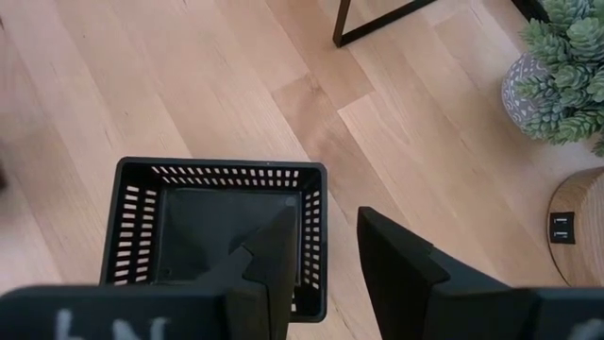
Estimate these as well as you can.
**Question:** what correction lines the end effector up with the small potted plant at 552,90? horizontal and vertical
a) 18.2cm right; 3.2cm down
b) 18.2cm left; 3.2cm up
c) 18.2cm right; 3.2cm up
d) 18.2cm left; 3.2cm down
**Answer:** c)

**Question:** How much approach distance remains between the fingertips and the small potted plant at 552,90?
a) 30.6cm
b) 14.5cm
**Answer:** b)

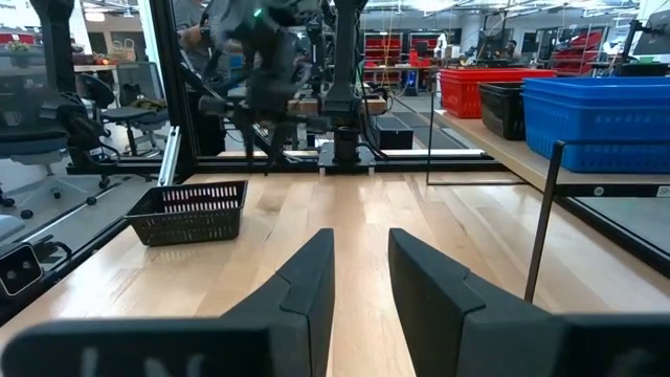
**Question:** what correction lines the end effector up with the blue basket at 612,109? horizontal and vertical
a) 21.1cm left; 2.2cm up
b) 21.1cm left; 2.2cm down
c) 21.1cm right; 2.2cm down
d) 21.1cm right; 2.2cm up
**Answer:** d)

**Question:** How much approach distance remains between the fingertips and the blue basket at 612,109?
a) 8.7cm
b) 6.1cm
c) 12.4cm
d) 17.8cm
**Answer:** d)

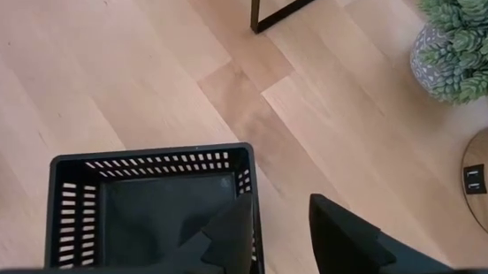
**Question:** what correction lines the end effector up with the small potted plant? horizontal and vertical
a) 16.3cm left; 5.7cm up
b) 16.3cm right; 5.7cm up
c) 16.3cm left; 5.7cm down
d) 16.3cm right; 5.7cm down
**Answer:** b)

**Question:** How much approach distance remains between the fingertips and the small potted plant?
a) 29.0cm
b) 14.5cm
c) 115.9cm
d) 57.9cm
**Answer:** b)

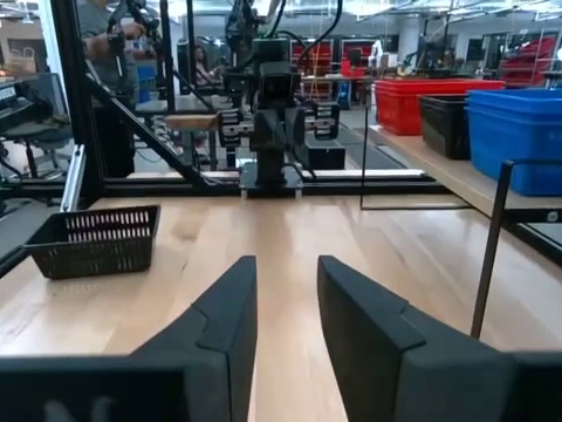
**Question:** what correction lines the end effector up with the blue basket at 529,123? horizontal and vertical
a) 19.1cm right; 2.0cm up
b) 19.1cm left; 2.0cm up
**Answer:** a)

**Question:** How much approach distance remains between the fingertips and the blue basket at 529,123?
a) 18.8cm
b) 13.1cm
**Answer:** a)

